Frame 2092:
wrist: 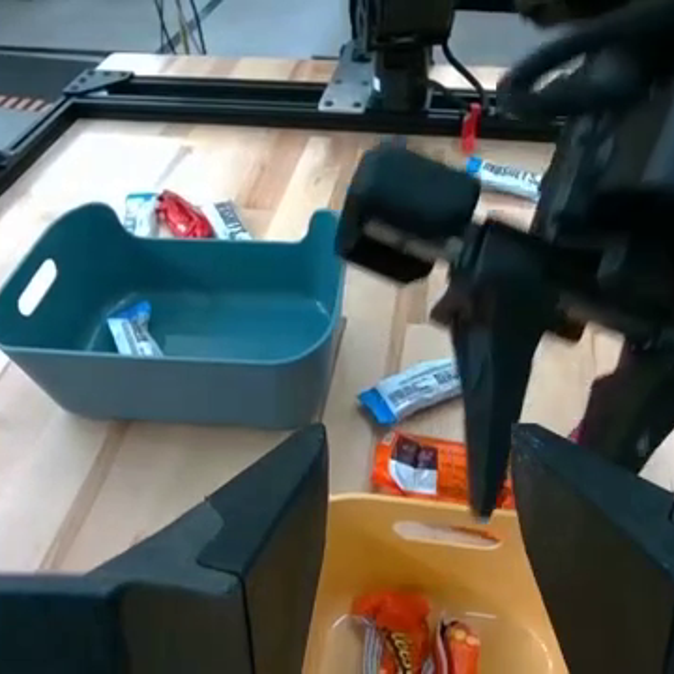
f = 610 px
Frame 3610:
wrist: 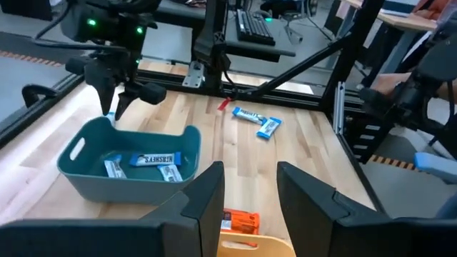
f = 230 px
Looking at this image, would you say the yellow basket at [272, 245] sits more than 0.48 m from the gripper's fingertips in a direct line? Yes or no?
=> no
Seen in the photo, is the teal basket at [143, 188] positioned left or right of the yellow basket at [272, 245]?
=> left
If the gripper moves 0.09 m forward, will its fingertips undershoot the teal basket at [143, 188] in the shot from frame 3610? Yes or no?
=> yes
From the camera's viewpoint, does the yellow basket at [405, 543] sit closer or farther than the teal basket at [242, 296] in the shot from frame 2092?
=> closer
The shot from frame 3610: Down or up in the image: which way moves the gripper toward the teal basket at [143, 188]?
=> down
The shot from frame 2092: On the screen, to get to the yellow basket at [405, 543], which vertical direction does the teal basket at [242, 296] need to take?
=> down
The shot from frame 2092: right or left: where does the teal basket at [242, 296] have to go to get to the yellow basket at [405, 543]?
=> right
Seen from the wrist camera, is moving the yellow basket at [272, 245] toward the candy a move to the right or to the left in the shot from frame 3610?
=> left
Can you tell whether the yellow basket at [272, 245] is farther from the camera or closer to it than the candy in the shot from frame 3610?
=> closer
